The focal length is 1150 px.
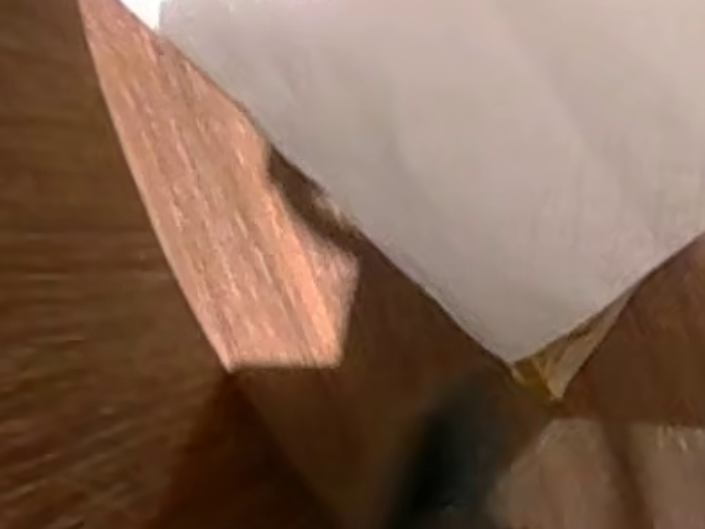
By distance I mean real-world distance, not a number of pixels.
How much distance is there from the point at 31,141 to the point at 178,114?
0.03 metres

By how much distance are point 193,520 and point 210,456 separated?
19 mm

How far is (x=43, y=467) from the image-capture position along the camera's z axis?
0.16 metres

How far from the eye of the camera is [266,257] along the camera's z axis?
0.22 m

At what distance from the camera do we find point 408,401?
21.7 centimetres

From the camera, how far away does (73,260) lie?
19.8cm

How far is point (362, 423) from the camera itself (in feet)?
0.72

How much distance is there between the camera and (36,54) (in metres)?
0.21

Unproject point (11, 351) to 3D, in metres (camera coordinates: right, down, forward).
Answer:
(-0.048, 0.013, 0.170)

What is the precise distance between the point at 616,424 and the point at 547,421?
1.3cm

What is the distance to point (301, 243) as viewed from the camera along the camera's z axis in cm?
22.2

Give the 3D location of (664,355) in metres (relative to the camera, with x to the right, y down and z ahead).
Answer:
(0.056, 0.016, 0.201)

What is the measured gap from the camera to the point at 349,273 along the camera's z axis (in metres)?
0.22

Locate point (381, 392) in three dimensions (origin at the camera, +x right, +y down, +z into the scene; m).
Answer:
(0.006, 0.025, 0.219)

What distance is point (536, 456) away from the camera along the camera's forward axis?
0.686 feet

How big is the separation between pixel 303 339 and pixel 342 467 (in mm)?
26
